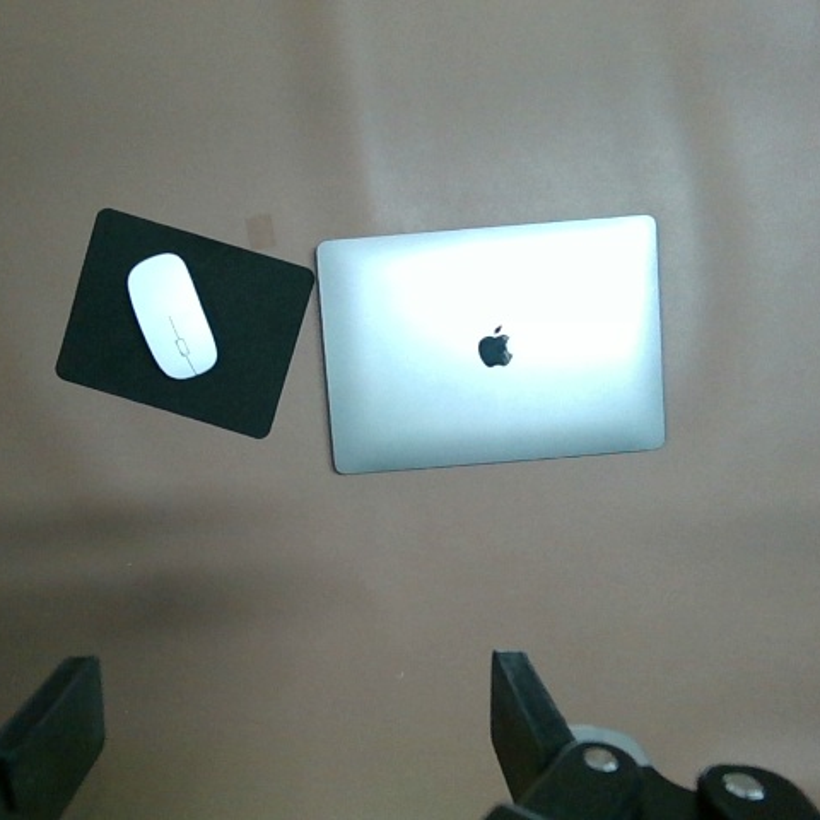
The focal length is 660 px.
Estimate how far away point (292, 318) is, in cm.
60.3
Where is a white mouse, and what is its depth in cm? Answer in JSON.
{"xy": [163, 294], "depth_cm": 58.4}
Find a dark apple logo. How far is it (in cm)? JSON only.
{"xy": [494, 351], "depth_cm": 59.8}
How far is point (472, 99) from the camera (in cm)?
58.4
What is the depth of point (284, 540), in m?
0.623
